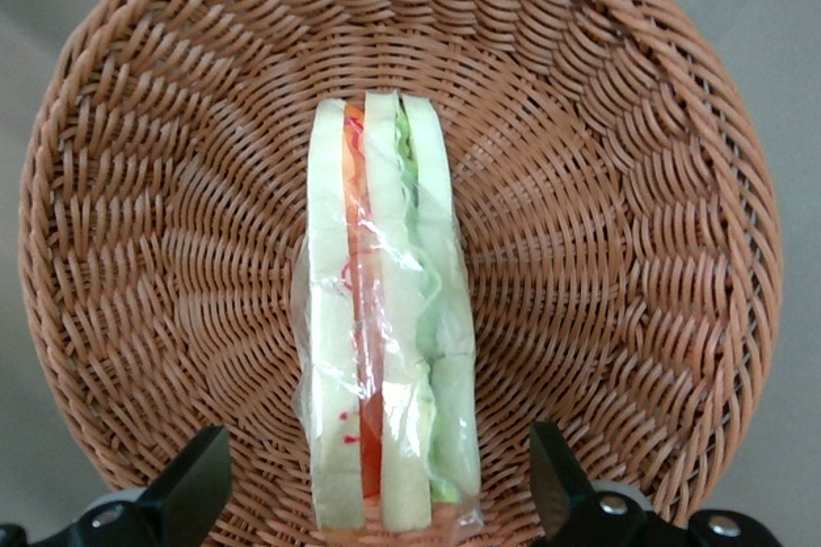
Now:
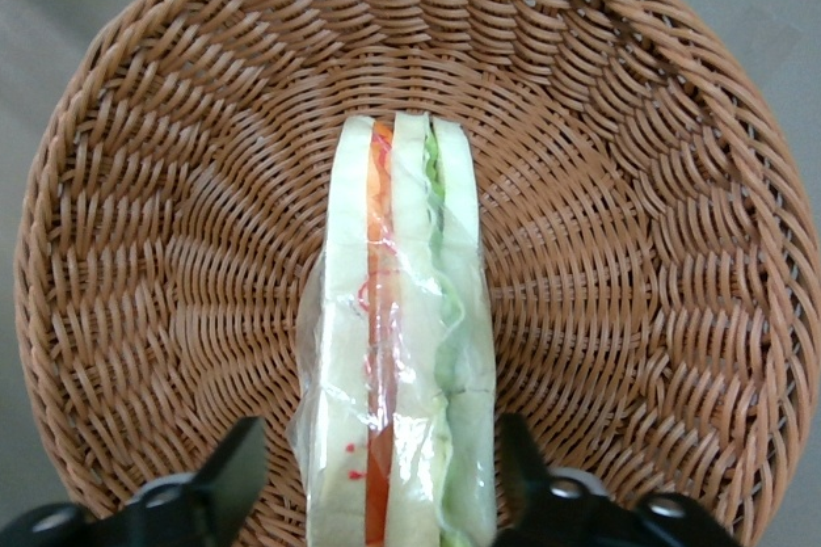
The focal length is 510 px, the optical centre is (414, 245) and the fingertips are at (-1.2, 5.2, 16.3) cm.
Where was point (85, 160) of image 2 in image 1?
[72, 166]
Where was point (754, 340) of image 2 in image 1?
[719, 283]
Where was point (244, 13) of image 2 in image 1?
[208, 7]
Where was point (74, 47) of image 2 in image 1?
[45, 51]
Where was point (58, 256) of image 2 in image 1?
[59, 260]
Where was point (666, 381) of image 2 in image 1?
[644, 326]
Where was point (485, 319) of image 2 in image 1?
[462, 287]
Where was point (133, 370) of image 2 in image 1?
[145, 359]
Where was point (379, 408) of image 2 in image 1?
[367, 379]
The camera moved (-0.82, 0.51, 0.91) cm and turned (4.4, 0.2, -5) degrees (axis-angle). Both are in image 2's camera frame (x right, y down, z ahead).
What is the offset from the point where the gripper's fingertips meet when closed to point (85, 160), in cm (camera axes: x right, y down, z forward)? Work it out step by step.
Same point in image 1: (72, 166)
Lens distortion: small
With the camera's turn undone = (72, 166) rotated by (-4.4, -0.2, 5) degrees = (80, 176)
Disparity in y = 176 - 160 = 16 px
Pixels from centre = 176 - 245 = -69 px
Depth = (focal length * move down - pixels from centre * move ahead) / disparity = (510 * 0.51 - (-69) * 0.91) / 16 = (260.1 - (-62.79)) / 16 = 322.89 / 16 = 20.2 cm
Right of the camera = (x - centre x) * depth / focal length = (85 - 414) * 20.2 / 510 = -13.0 cm
Down from the camera = (y - centre y) * depth / focal length = (160 - 245) * 20.2 / 510 = -3.4 cm
Offset = (right, down, depth) - fingertips = (-13.0, -3.4, 20.2) - (-1.2, 5.2, 16.3) = (-11.8, -8.6, 3.9) cm
If I closed now, would that point be between the fingertips? no
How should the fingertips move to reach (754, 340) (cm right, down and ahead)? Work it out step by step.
Same point in image 1: (719, 283)
Lens distortion: small
With the camera's turn undone = (719, 283) rotated by (-4.4, -0.2, 5) degrees = (714, 349)
Disparity in x = 714 - 754 = -40 px
Pixels from centre = 714 - 414 = 300 px
Depth = (focal length * move right - pixels from centre * move ahead) / disparity = (510 * (-0.82) - 300 * 0.91) / (-40) = (-418.2 - 273) / (-40) = -691.2 / (-40) = 17.3 cm
Right of the camera ≈ 11.7 cm
Down from the camera ≈ 3.3 cm
Offset = (right, down, depth) - fingertips = (11.7, 3.3, 17.3) - (-1.2, 5.2, 16.3) = (12.9, -1.9, 1.0) cm
If I closed now, would that point be between the fingertips? no
